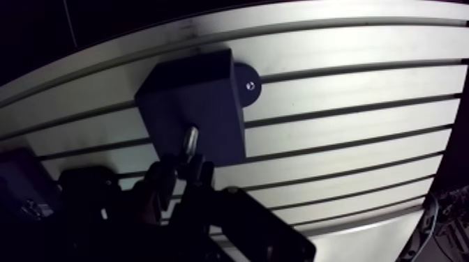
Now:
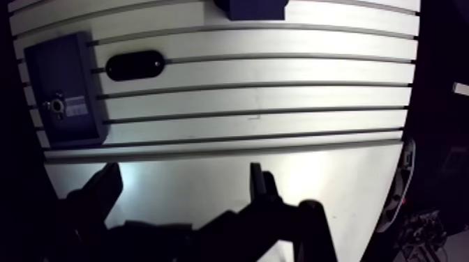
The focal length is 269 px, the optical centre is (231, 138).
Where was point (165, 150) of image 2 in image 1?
hidden
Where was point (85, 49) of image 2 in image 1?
[33, 165]
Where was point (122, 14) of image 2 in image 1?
[51, 130]
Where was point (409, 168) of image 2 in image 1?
[428, 232]
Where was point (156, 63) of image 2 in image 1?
[107, 182]
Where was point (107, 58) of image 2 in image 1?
[59, 172]
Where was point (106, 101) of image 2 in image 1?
hidden
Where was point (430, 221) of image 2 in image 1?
[460, 197]
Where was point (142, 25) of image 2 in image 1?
[76, 141]
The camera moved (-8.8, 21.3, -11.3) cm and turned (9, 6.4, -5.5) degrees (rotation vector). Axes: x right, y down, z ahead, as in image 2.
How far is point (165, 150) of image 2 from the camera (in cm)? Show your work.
In image 1: hidden, so can't triangulate
Depth ≈ 49.9 cm
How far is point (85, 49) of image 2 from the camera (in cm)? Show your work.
In image 1: (33, 165)
Lens distortion: too large to triangulate
Depth ≈ 39.0 cm
